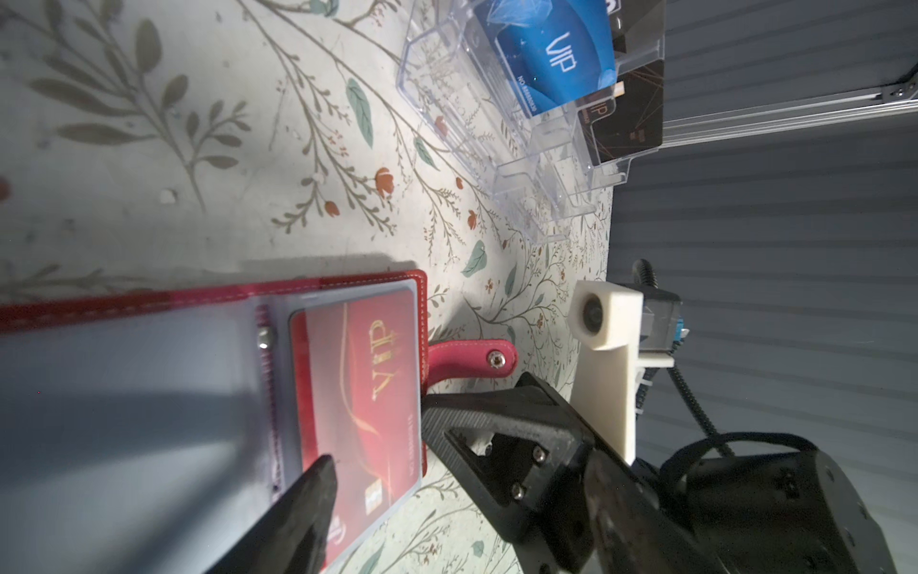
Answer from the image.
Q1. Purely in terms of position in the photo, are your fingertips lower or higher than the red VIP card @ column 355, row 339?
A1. Lower

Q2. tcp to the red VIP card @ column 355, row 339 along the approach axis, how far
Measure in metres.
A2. Approx. 0.032 m

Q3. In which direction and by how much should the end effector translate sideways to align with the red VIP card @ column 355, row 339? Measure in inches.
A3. Left: 1.5 in

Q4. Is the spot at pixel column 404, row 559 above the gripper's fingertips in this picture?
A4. No

